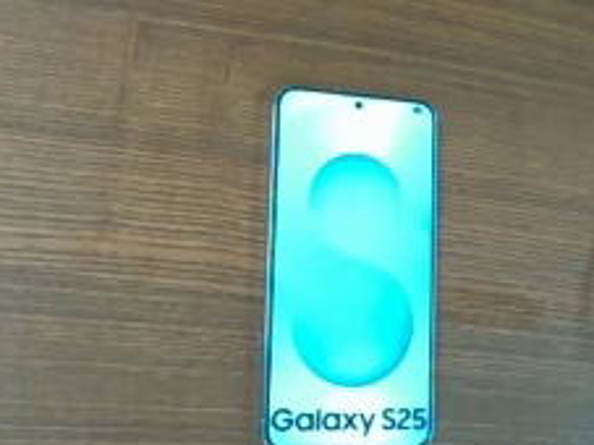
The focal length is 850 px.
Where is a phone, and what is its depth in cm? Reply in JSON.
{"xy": [351, 187], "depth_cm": 34.9}
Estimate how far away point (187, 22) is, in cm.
34.3
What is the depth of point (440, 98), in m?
0.38
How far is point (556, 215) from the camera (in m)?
0.39
